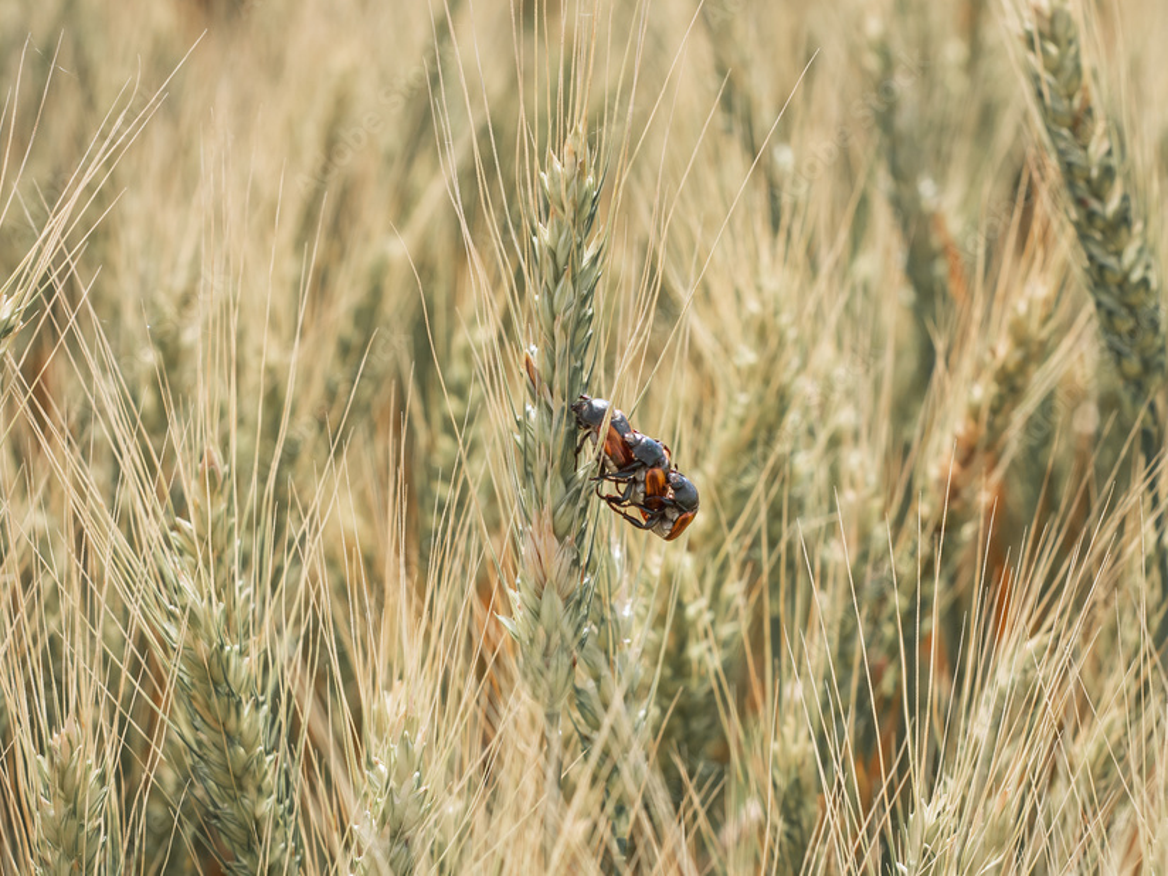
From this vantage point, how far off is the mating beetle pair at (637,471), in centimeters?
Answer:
about 15.3 cm
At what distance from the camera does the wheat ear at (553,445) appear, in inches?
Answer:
about 5.4 in
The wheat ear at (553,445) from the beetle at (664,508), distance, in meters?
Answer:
about 0.025 m
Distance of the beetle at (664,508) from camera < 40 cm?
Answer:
yes
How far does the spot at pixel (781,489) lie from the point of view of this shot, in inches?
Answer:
about 8.0 in
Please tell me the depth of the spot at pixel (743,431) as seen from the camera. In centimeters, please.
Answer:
about 19.1 cm
